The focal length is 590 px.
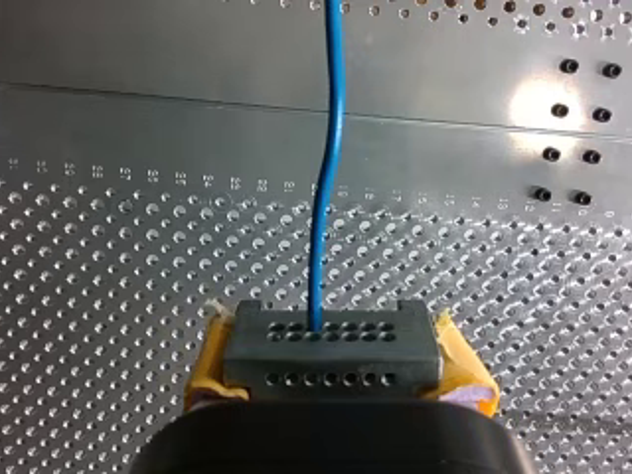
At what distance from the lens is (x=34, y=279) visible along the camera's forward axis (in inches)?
18.15

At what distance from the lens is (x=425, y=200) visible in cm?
44.3

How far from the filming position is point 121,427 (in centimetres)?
49.8

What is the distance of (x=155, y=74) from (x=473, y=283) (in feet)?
0.921

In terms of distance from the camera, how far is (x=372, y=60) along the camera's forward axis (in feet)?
1.362

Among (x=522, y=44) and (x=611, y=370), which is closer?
(x=522, y=44)

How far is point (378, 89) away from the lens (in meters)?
0.421

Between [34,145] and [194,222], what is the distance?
0.408 ft

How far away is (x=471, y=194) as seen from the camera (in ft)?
1.448

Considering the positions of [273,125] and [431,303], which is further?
[431,303]

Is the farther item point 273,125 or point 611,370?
point 611,370

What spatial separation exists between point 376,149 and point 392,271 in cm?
9.5

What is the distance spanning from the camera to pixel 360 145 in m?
0.431

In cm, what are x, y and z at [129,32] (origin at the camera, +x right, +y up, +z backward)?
(-12.7, 13.9, -41.1)

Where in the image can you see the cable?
(324,178)

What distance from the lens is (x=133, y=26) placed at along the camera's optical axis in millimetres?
410

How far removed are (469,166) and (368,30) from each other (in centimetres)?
12.0

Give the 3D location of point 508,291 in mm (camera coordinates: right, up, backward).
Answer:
(151, -43, -463)
